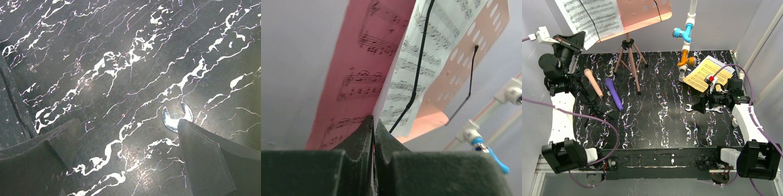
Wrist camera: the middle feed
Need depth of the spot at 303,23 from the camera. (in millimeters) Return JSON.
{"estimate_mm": 425}

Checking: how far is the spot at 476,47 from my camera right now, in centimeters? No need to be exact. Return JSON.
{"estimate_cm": 34}

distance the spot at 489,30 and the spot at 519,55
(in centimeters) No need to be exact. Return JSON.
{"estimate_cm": 71}

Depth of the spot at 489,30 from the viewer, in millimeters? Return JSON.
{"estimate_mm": 345}

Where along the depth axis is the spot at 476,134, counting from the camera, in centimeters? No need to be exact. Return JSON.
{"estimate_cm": 50}

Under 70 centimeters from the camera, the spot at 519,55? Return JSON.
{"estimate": false}

